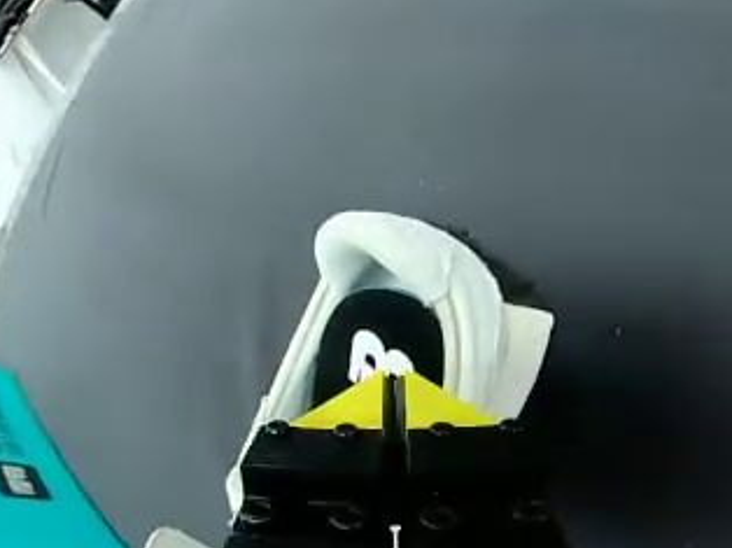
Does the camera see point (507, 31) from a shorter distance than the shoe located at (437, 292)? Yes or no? No
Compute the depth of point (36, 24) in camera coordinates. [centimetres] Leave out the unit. 188.5
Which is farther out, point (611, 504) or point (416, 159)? point (416, 159)
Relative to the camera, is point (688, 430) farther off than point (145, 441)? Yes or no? No
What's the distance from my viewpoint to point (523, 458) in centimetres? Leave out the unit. 8.0
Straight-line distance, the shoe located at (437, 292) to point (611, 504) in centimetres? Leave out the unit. 14.3
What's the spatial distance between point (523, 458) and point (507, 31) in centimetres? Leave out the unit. 29.7
